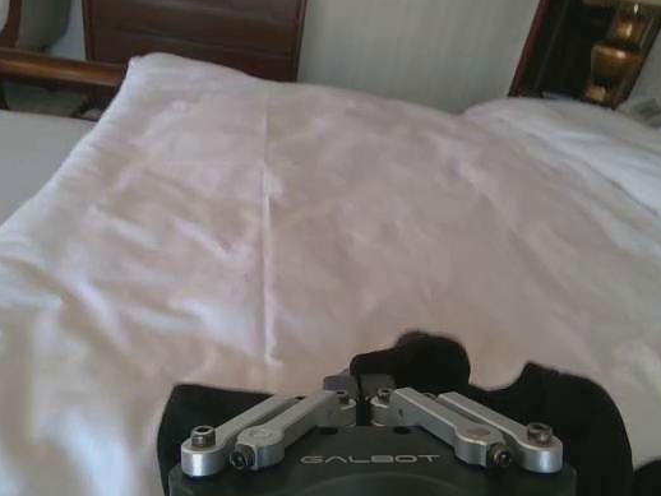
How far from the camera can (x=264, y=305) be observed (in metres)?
0.470

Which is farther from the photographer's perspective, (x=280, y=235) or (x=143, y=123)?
(x=143, y=123)

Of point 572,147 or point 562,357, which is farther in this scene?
point 572,147

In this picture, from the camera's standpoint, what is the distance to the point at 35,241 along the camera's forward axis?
1.677 ft

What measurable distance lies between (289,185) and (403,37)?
2.925m

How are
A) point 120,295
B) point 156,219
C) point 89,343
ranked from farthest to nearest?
1. point 156,219
2. point 120,295
3. point 89,343

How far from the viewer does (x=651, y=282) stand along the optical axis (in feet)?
2.297

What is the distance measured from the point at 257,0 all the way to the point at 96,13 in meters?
0.823

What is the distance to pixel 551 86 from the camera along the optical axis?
3.371 meters

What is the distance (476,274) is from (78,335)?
0.440 meters

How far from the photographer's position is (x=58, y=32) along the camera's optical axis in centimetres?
273.8

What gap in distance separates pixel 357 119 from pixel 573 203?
0.498 meters

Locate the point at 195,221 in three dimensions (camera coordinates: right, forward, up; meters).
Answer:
(-0.160, 0.598, 0.032)

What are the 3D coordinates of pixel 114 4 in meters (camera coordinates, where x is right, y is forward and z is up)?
(-1.104, 2.590, 1.243)

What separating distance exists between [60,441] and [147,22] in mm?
2789

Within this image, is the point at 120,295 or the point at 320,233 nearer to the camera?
the point at 120,295

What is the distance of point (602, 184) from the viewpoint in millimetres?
1069

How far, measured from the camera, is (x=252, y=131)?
36.20 inches

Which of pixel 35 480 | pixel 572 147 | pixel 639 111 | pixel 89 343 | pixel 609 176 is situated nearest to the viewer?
pixel 35 480

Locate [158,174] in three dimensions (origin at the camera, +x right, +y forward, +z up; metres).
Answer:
(-0.246, 0.722, 0.106)

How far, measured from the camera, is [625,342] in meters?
0.563

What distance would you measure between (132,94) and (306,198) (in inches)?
23.27

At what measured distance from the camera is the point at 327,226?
0.650 m
